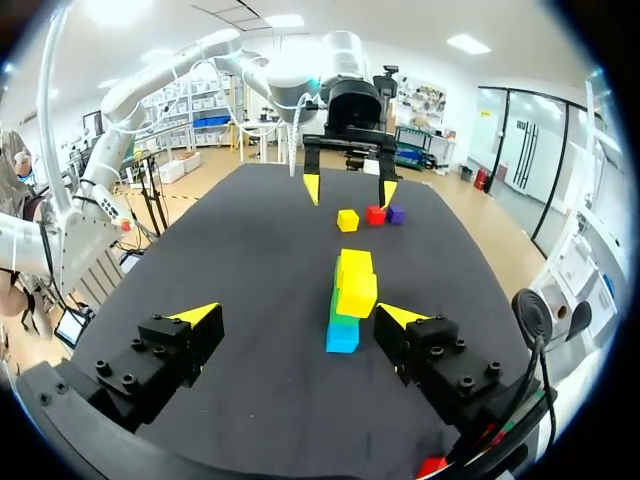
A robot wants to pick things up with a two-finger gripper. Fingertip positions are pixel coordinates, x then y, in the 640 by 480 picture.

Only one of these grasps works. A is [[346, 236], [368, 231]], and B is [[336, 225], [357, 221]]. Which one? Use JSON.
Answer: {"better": "B", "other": "misses"}

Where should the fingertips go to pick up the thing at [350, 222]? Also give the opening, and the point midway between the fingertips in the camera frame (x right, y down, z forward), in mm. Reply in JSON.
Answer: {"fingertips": [[329, 226], [362, 220]], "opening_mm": 77, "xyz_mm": [77, -18, 402]}

